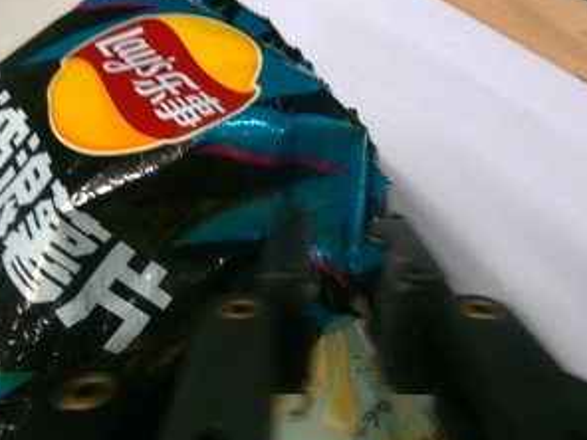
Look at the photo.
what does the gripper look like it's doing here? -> It seems to be grasping, or about to grasp, the edge of a chip bag.
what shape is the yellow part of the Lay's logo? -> roughly round, like a slightly irregular oval
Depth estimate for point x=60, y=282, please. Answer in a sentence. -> It's about 3.7 inches away.
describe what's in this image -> A dark, shiny Lay's chip bag with blue and magenta accents is by the dark gripper fingers, with a white sheet-like surface, a bit of wood and a pale green patterned item with yellow shapes also in view.
